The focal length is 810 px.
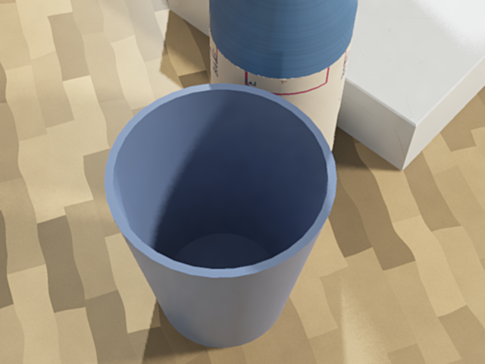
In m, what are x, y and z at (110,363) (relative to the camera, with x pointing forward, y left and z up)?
(0.347, 0.057, -0.078)

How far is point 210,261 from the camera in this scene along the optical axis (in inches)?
14.57

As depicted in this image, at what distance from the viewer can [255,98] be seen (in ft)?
1.016

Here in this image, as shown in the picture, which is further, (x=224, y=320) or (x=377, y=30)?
(x=377, y=30)

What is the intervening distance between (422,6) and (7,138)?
0.222 metres

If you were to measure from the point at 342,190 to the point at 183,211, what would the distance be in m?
0.086

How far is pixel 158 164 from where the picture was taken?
0.325m

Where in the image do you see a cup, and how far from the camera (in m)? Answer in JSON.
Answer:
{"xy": [220, 205], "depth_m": 0.362}

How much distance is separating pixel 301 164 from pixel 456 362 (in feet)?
0.378

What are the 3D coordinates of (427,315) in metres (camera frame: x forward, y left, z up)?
(0.361, -0.083, -0.059)

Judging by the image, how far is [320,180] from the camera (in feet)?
0.978

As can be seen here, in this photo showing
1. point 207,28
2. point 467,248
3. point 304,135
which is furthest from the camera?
point 207,28

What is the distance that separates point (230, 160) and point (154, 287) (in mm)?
65

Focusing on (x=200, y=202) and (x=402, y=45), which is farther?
(x=402, y=45)

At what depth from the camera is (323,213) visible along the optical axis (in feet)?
0.917

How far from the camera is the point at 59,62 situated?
43.9 cm

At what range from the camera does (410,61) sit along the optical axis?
1.287 ft

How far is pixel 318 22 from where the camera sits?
0.296 m
